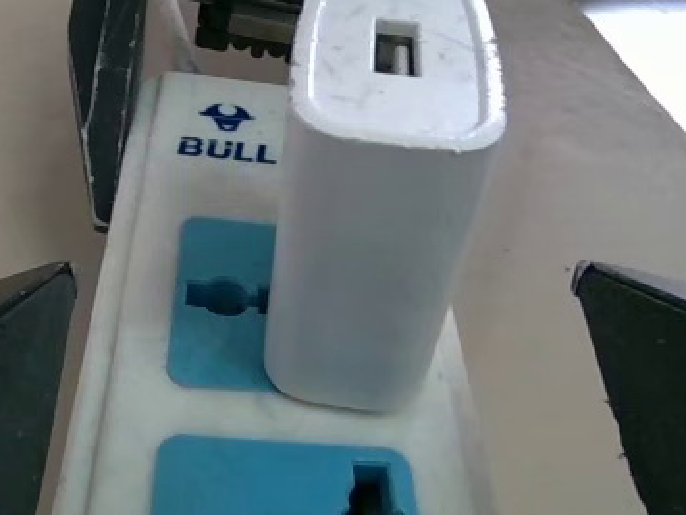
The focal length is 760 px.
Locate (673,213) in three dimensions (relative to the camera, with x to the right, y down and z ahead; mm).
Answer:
(84, -12, 206)

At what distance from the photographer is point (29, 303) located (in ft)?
0.27

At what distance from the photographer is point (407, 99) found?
8.5 centimetres

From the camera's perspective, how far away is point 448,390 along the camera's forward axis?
0.375ft

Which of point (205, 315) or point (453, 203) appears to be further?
point (205, 315)

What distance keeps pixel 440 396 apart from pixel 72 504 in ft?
0.17

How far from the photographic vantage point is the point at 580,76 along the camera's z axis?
0.24 meters

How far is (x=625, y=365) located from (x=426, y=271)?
1.08 inches

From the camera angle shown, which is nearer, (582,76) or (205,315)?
(205,315)

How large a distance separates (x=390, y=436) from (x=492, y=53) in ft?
0.17

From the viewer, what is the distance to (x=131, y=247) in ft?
0.41

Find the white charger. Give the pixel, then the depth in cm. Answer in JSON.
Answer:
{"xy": [386, 182], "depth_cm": 8.3}

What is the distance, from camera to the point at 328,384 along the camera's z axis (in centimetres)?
10.5

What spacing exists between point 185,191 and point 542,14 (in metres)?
0.18

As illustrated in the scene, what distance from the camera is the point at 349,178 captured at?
3.25 inches

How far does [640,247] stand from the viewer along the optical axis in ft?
0.64

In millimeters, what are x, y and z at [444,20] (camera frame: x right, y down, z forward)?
(13, -30, 97)

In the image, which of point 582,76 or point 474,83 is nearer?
point 474,83
